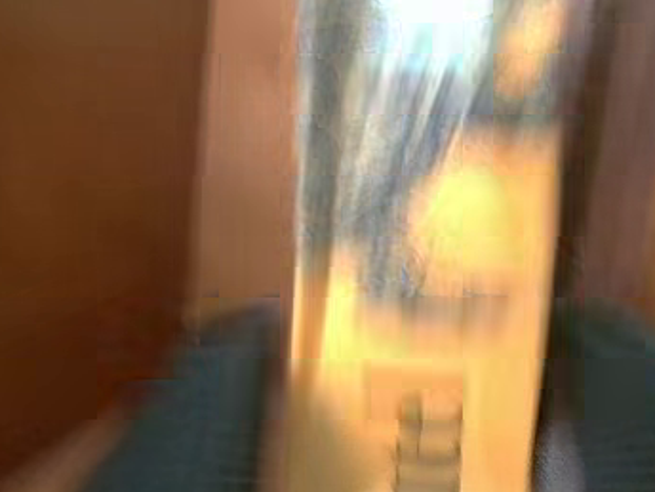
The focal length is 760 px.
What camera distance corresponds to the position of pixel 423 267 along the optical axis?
0.086 metres

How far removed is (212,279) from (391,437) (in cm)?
19.0

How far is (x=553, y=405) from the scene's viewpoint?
0.093 meters

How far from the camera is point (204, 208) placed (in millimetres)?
272

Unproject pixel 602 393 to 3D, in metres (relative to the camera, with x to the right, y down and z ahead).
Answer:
(0.030, 0.016, 0.082)

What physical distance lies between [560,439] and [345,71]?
5.2 centimetres

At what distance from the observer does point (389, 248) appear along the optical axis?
8.7cm

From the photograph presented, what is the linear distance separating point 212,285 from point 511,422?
0.195 meters

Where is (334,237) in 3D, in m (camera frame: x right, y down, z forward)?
(0.001, -0.001, 0.089)

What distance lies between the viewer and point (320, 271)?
0.295ft

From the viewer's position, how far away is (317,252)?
90 millimetres

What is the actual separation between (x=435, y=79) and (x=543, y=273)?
26 mm

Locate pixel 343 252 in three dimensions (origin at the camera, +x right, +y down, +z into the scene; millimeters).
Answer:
(2, 1, 88)

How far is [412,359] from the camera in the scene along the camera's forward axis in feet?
0.290

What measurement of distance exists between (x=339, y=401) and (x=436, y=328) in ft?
0.049

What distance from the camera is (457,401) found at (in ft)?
0.291

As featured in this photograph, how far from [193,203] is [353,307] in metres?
0.200

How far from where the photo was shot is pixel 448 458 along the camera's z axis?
0.090m

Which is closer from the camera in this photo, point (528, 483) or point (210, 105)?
point (528, 483)

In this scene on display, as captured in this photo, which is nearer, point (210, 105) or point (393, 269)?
point (393, 269)
